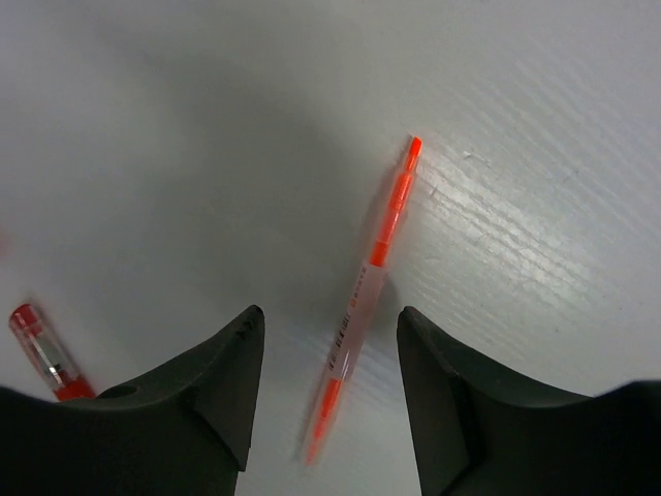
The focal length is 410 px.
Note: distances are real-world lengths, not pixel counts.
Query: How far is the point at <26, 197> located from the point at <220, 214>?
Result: 73 millimetres
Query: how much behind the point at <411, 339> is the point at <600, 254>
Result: 32 millimetres
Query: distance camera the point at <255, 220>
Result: 149 millimetres
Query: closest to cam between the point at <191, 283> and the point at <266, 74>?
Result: the point at <266, 74>
